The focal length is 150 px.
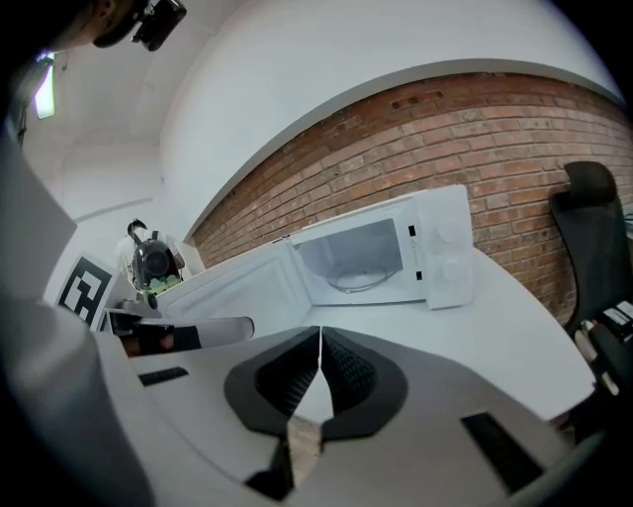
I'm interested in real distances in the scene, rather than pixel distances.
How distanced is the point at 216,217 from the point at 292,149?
38.94 inches

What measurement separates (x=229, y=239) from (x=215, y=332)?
1310 millimetres

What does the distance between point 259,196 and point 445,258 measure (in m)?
0.95

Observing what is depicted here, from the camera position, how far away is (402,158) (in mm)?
479

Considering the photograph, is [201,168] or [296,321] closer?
[296,321]

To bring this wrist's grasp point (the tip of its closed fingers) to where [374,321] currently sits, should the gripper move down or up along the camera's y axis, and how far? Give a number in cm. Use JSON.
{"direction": "down", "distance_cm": 11.7}

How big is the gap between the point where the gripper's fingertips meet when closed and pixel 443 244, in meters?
0.28

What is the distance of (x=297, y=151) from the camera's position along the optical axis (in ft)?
2.17

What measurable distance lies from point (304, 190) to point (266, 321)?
616 millimetres

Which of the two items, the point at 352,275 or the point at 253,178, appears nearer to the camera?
the point at 352,275

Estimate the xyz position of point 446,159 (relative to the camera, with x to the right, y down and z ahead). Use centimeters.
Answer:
(47.4, -34.0, 40.0)

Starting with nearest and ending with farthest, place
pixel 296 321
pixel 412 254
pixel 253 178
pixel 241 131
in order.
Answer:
pixel 412 254
pixel 296 321
pixel 241 131
pixel 253 178

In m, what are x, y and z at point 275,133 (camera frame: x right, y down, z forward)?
(-0.185, -0.511, 0.533)

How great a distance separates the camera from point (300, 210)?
771mm

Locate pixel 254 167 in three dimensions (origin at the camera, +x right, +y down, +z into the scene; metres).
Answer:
(-0.384, -0.507, 0.793)

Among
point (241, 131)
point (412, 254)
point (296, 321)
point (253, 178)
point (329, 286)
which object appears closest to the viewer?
point (412, 254)

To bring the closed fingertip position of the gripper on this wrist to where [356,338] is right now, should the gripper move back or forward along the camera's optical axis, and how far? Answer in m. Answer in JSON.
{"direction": "back", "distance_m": 0.024}

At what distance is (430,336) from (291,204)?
31.03 inches

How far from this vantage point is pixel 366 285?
0.41 m

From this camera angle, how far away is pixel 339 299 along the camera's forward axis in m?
0.44

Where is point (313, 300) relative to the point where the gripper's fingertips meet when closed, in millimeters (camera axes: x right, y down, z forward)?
(-11, 105, 367)

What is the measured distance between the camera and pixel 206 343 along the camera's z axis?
0.312ft

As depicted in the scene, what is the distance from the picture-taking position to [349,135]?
0.53 m

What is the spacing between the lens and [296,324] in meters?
0.40

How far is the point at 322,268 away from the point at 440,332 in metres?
0.44

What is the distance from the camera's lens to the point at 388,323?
1.024 ft

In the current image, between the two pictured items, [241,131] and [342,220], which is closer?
[342,220]
